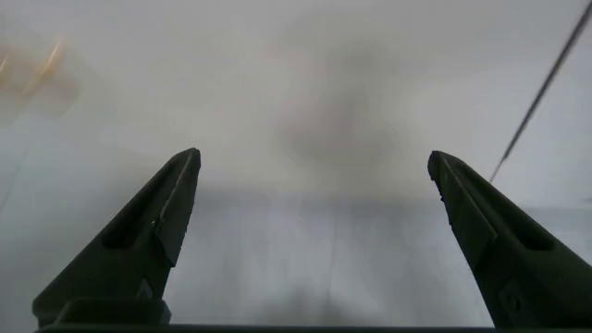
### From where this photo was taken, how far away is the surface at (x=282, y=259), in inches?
roughly 30.1 in

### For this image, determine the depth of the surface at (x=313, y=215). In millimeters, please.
roughly 770 mm

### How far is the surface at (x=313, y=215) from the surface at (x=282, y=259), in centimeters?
roughly 13.4 cm

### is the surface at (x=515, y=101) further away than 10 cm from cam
yes

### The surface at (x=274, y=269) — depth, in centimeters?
roughly 76.4 cm

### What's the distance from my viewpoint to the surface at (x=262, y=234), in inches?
roughly 32.1 in

